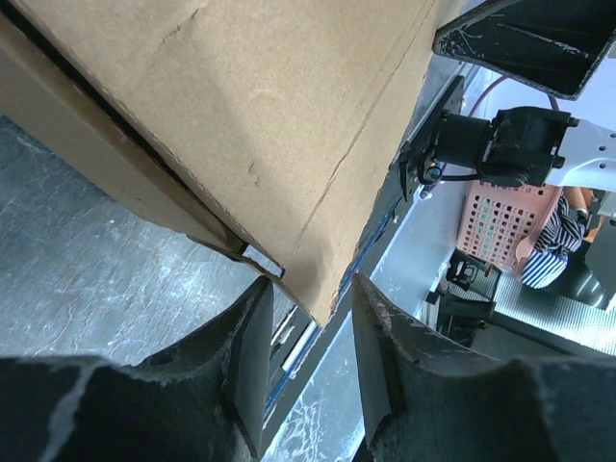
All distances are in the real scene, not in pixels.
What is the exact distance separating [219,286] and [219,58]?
171 mm

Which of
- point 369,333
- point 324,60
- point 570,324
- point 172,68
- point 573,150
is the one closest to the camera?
point 172,68

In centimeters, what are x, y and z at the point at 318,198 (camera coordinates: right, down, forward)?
(0.1, -1.1, 13.2)

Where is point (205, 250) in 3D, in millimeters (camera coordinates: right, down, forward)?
(-61, 12, 213)

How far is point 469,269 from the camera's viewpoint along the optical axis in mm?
4458

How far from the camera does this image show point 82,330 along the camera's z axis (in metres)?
0.16

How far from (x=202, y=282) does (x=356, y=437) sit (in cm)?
61.5

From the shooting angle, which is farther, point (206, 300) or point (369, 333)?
point (206, 300)

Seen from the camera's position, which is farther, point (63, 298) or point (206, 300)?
point (206, 300)

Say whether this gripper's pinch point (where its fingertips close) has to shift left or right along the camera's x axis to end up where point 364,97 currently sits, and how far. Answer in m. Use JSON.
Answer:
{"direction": "right", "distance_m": 0.022}

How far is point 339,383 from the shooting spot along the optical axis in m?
0.50

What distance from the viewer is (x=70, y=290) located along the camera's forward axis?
0.15 meters

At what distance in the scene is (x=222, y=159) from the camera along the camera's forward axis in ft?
0.29

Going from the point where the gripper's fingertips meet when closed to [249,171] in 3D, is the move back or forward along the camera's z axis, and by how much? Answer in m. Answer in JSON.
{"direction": "back", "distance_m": 0.050}

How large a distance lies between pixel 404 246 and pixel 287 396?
28.9cm

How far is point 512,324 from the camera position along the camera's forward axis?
158.31 inches

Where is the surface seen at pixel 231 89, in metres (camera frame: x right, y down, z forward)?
(-0.019, -0.033, 0.088)

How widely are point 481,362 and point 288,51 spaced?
0.307 feet

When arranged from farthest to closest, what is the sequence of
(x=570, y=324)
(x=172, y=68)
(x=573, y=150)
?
1. (x=570, y=324)
2. (x=573, y=150)
3. (x=172, y=68)

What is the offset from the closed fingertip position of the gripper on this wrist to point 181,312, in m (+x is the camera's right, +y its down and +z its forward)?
(-0.072, 0.027, 0.061)

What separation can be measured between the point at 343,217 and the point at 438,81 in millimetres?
389

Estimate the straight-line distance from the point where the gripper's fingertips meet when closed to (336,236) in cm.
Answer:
2.0

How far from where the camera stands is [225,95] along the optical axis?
3.40 inches

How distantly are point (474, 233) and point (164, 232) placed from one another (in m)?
0.88

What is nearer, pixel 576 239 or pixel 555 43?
pixel 555 43

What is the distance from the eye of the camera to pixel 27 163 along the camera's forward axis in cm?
12.5

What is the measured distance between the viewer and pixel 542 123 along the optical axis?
16.15 inches
